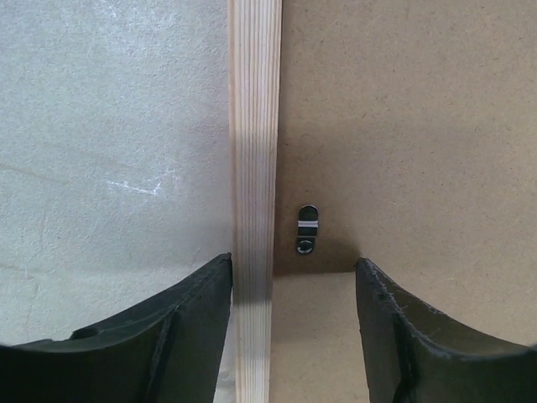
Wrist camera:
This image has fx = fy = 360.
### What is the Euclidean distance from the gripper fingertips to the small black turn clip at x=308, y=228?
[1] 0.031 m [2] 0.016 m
2

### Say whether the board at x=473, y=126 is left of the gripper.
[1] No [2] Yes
1

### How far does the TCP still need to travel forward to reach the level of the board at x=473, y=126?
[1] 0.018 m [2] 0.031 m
2

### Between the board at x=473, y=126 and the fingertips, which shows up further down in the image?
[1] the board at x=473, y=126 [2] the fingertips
2

